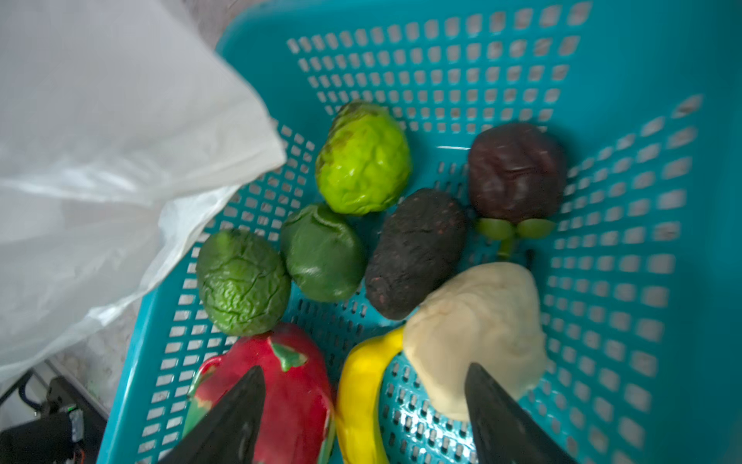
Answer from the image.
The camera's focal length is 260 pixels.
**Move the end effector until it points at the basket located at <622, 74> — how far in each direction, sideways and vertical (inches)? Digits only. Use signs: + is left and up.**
[-4.6, 3.7]

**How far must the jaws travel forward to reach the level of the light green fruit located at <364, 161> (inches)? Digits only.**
4.1

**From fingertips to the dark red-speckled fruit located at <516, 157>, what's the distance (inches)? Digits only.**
5.1

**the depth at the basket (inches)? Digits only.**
4.6

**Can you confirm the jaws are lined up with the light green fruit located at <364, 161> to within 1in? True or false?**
False.

